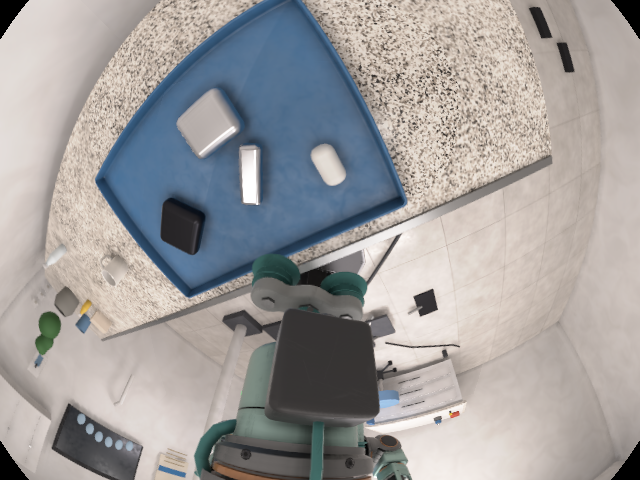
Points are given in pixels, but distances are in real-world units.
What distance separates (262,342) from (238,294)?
2.085 meters

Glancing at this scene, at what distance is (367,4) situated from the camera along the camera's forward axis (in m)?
0.271

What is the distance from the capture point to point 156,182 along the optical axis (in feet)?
1.609

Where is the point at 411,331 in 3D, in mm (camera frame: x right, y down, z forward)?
(1011, 1011, 2237)

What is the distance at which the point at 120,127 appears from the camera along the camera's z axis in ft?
1.329

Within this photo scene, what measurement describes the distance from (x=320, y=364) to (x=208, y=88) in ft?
1.749

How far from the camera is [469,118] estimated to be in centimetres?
38.5

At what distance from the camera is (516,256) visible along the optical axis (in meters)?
1.641

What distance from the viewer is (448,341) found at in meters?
2.391

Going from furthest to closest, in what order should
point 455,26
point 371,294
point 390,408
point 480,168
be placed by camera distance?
point 390,408 > point 371,294 > point 480,168 > point 455,26

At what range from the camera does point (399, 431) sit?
2.769m

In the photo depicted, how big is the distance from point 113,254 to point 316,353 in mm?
1040

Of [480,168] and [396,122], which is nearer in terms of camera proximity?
[396,122]

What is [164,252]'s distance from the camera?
2.035 feet

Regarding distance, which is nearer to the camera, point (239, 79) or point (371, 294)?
point (239, 79)

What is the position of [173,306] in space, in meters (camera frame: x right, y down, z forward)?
(-0.617, 0.280, 0.793)

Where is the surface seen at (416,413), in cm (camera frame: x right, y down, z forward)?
(125.1, 224.8, 215.9)

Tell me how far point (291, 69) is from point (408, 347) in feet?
9.038

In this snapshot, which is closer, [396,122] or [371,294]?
[396,122]

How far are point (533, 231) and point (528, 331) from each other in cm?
239.4

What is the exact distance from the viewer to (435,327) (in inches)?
86.83

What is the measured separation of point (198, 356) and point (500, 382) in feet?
16.104

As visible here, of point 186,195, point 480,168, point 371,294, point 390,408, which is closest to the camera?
point 480,168
